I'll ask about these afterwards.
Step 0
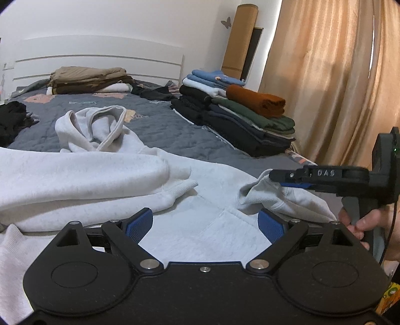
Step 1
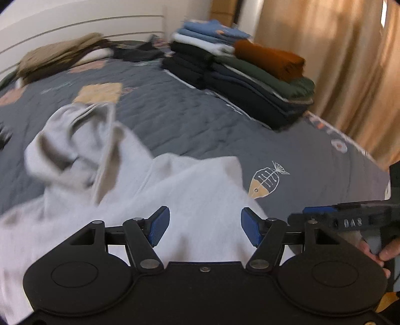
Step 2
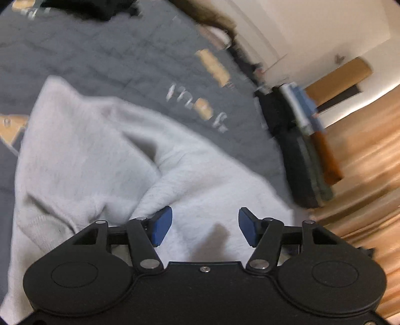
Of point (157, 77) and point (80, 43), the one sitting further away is point (157, 77).
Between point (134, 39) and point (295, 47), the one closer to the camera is point (134, 39).
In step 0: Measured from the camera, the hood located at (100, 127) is 43 cm away.
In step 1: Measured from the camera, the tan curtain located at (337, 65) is 89 cm away.
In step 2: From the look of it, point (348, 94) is 146 cm from the camera.
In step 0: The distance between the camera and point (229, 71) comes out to 190 cm.
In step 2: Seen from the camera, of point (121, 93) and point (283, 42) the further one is point (283, 42).
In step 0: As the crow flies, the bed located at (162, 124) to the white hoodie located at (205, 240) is 60 cm.
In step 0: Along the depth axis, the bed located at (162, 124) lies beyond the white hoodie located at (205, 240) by 50 cm.
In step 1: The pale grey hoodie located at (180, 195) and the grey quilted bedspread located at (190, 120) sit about 30 cm from each other.
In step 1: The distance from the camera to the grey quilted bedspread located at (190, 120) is 50 cm.
